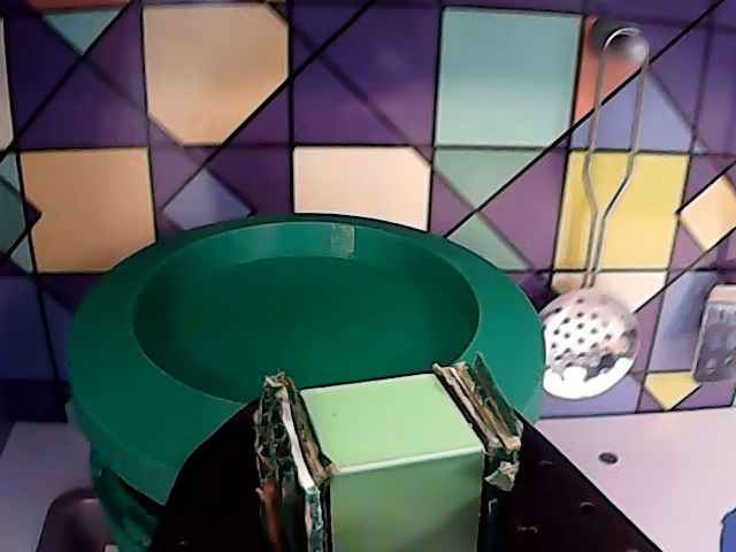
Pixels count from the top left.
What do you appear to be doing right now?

I seem to be holding a light green block near a round green container, perhaps to place it inside.

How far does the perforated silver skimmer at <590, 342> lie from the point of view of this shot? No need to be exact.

358 mm

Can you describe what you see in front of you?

I see my gripper with a light green block between its cardboard-padded jaws, in front of a round dark green container, with a colourful geometric tiled wall behind and a perforated metal skimmer hanging on it.

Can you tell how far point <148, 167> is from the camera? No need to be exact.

336 mm

